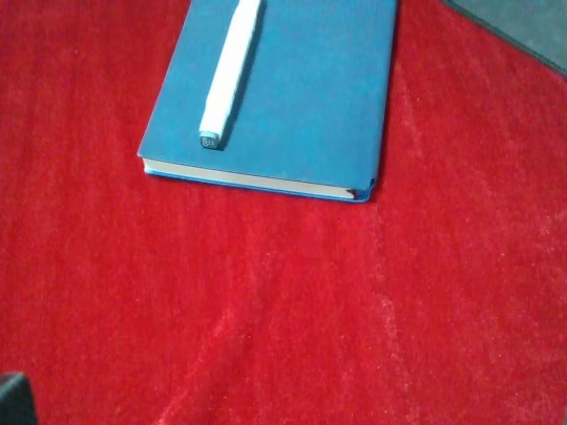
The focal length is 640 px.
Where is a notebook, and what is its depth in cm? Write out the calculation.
Pixel: (305, 130)
Endpoints: (165, 77), (385, 102)
Apparent size = √((385 − 165)² + (102 − 77)²) = 221 px
True size ≈ 15.7 cm
Distance = focal length × true size / apparent size = 640 × 15.7 / 221 = 45.5 cm
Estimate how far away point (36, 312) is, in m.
0.384
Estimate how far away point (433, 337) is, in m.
0.372
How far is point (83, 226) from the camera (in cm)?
41.6
